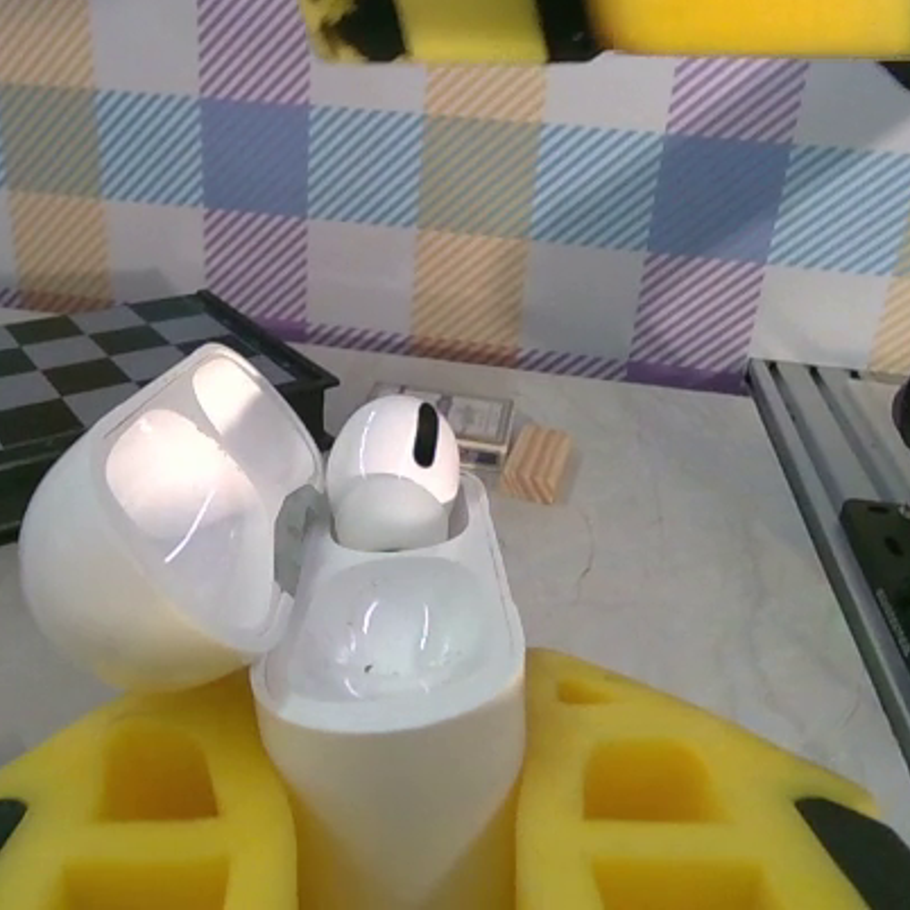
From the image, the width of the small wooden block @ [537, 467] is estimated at 3.1 centimeters.
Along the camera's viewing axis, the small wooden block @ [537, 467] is 48.9 centimeters out.
